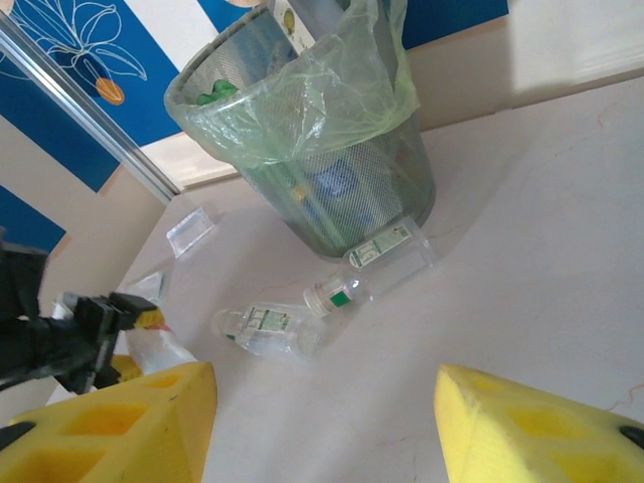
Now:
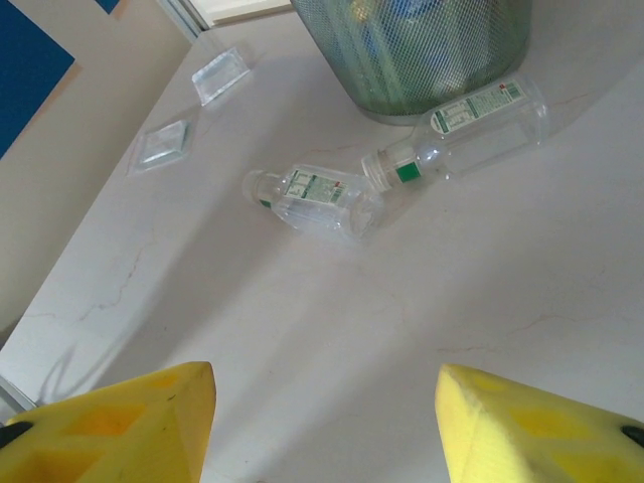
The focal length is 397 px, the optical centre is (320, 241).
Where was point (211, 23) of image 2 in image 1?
[182, 188]
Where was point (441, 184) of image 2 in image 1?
[368, 304]
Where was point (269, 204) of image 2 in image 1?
[233, 337]
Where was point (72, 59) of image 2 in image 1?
[64, 232]
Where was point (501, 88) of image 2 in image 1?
[395, 230]
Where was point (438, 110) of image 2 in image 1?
[354, 250]
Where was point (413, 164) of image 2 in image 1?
[342, 292]
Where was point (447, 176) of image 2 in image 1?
[371, 298]
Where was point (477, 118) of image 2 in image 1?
[381, 254]
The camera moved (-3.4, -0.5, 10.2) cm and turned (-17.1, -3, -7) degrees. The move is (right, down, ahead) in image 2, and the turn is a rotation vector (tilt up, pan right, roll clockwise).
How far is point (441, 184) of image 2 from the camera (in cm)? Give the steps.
Same point in image 1: (368, 304)
Lens distortion: small
Without the rotation = (368, 304) rotated by (17.1, 3, 7) degrees = (388, 192)
Shift in x = 388 − 441 = -53 px
Pixels from centre = 388 − 320 = 68 px
Depth = (focal length × move right − pixels from centre × move ahead) ÷ shift = (397 × (-3.4) − 68 × 10.2) ÷ (-53) = (-1349.8 − 693.6) ÷ (-53) = -2043.4 ÷ (-53) = 38.6 cm
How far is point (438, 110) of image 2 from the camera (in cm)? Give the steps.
Same point in image 1: (354, 250)
Lens distortion: small
Without the rotation = (354, 250) rotated by (17.1, 3, 7) degrees = (383, 134)
Shift in x = 383 − 438 = -55 px
Pixels from centre = 383 − 320 = 63 px
Depth = (focal length × move right − pixels from centre × move ahead) ÷ shift = (397 × (-3.4) − 63 × 10.2) ÷ (-55) = (-1349.8 − 642.6) ÷ (-55) = -1992.4 ÷ (-55) = 36.2 cm
